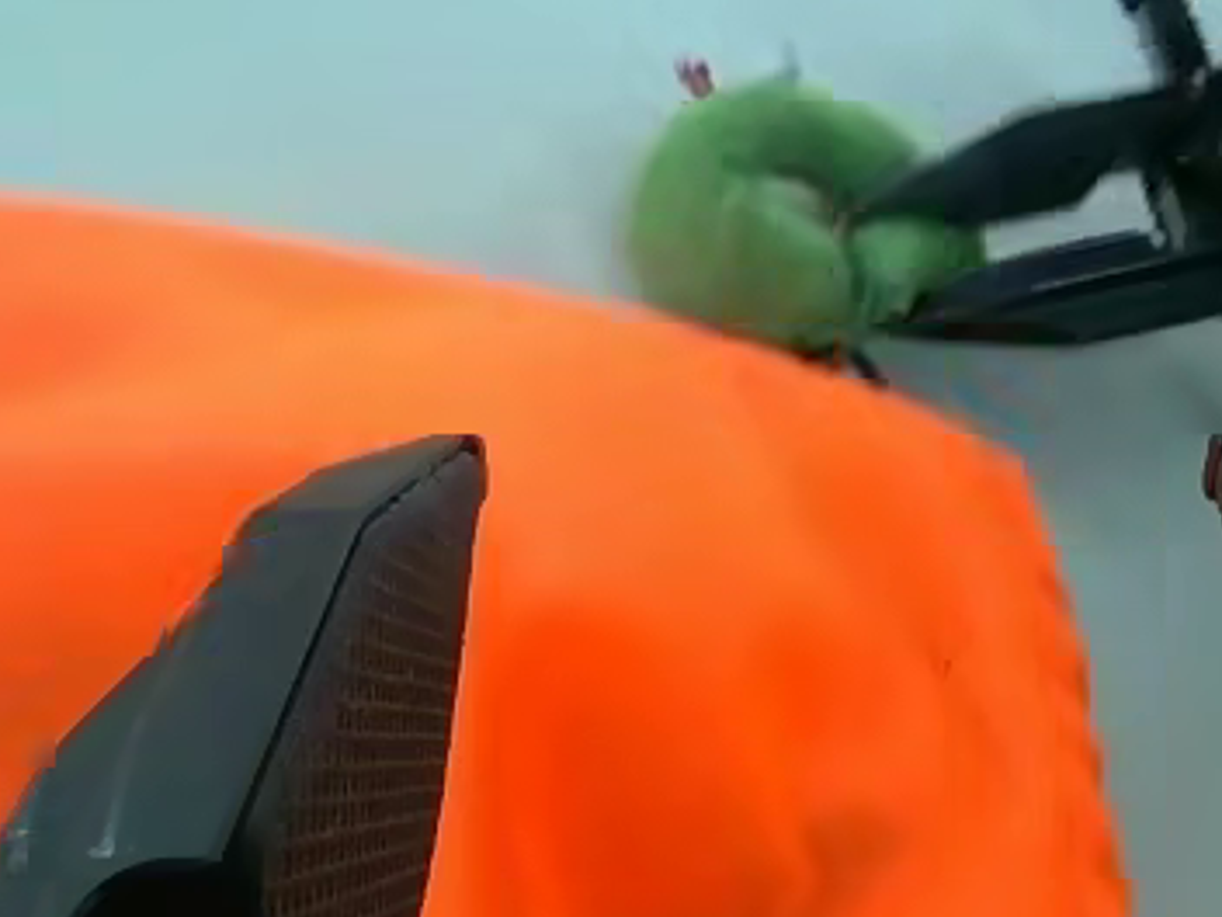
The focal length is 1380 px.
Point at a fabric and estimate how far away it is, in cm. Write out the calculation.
Pixel: (758, 171)
Edges: (648, 165), (951, 277)
Size in the image = √((951 - 648)² + (277 - 165)²) = 323 px
True size ≈ 6.0 cm
Distance = focal length × true size / size in the image = 1380 × 6.0 / 323 = 25.6 cm
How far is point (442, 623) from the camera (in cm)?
9.3
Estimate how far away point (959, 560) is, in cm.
18.9
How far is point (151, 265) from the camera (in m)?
0.179
